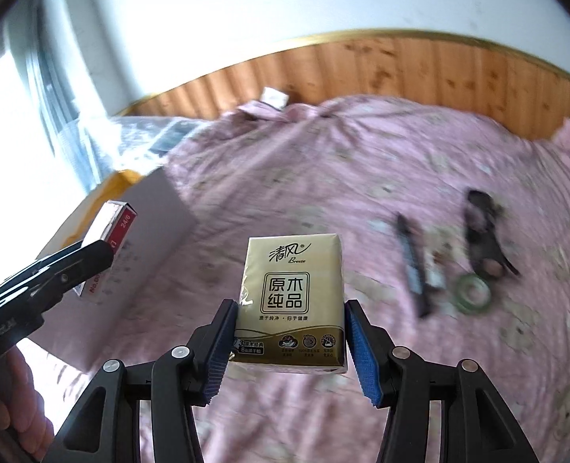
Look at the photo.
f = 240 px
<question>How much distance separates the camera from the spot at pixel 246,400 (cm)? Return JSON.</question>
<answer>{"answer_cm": 17.5}</answer>
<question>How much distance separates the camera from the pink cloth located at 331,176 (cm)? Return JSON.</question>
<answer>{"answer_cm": 38.7}</answer>
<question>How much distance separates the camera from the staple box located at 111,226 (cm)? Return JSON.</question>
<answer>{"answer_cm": 13.3}</answer>
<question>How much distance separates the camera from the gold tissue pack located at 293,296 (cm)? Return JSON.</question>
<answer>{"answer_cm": 11.4}</answer>
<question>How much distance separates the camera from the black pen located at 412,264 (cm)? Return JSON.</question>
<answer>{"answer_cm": 22.6}</answer>
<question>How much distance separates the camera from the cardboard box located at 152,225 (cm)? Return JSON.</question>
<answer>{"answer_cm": 30.2}</answer>
